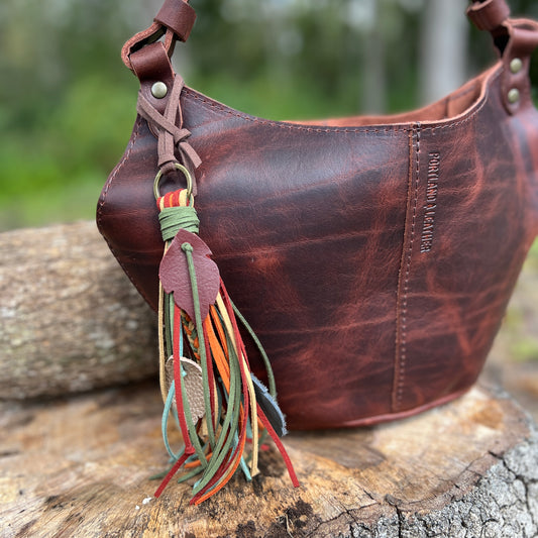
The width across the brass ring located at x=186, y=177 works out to 0.024 meters.
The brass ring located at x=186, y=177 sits 0.491 meters from the camera.
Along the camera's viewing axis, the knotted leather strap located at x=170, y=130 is 0.489 meters out.
